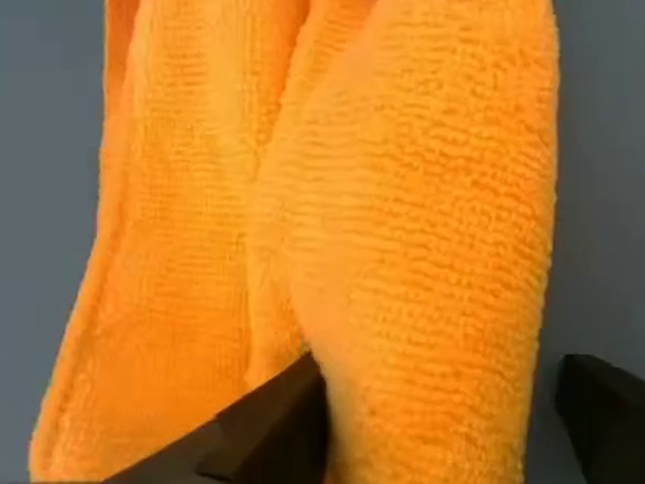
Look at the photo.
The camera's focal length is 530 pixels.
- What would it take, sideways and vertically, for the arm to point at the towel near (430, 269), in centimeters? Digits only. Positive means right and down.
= [-0.5, -2.8]
